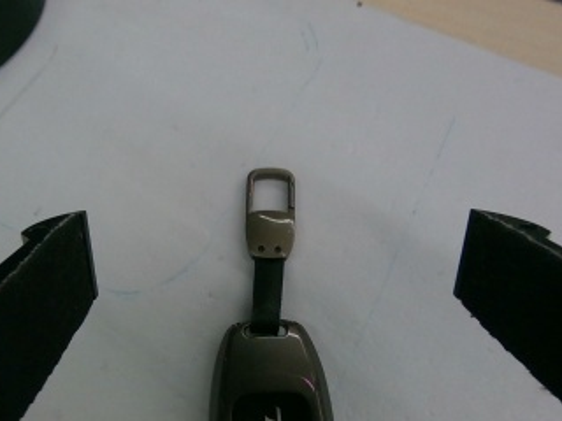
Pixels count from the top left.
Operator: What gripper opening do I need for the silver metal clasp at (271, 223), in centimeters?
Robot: Looks like 2.0 cm.
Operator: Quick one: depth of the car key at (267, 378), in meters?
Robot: It's 0.126 m away.
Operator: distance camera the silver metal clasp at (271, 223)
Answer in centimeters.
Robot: That's 15.9 cm.
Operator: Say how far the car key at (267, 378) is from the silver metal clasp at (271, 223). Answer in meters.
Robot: 0.060 m or so.
